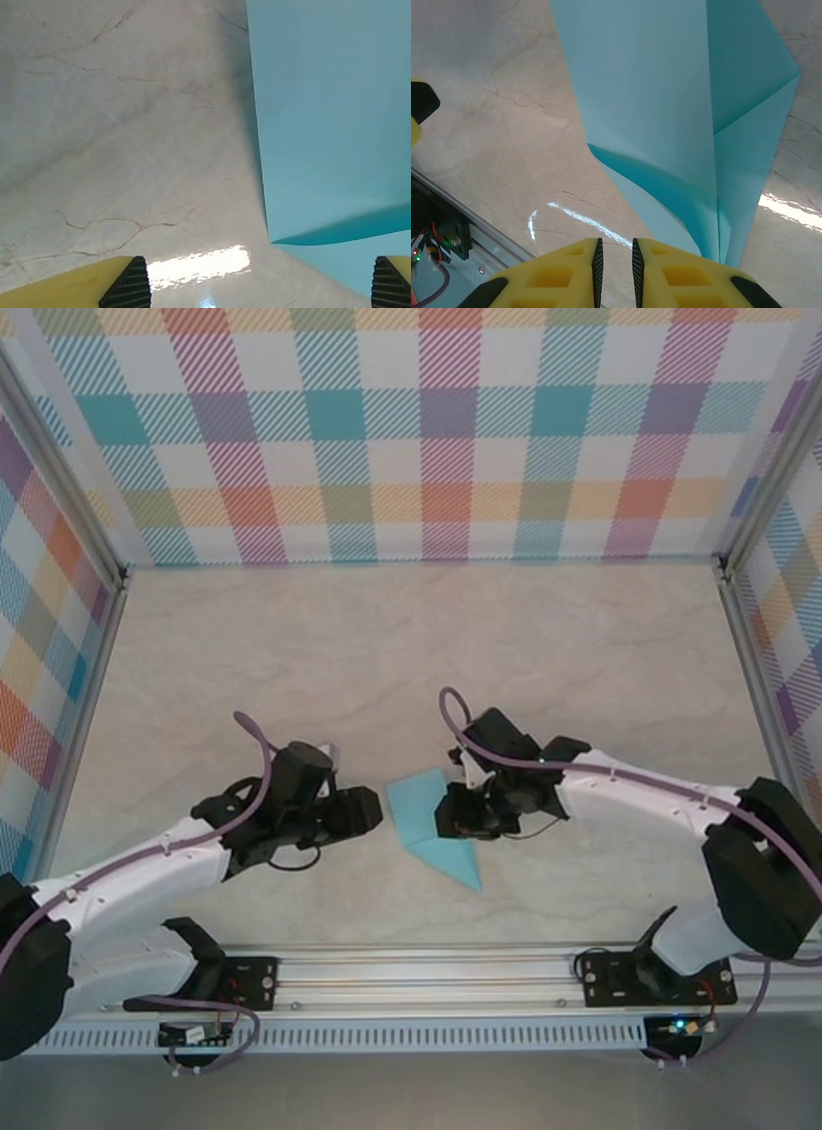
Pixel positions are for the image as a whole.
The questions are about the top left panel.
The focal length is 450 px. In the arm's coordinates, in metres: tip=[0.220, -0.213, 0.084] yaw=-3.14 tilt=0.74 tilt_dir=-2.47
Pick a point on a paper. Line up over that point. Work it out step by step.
Paper: at (364, 97)
Where the gripper would land: (139, 213)
Gap right in the picture ≈ 0.081 m
Gap up in the picture ≈ 0.038 m
Picture right, in the arm's axes = (cos(yaw), sin(yaw)) = (cos(-3.14), sin(-3.14)) = (-1.000, -0.002)
Picture up, in the arm's axes = (-sin(yaw), cos(yaw)) = (0.002, -1.000)
Move = gap right × picture right + gap up × picture up = 0.081 × (-1.000, -0.002) + 0.038 × (0.002, -1.000) = (-0.081, -0.038) m
New position = tip + move = (0.220, -0.213) + (-0.081, -0.038) = (0.139, -0.251) m
Length of the move = √((-0.081)² + (-0.038)²) = 0.089 m
Lined up before moving (within 0.02 m)? 0.089 ≥ 0.02, so no
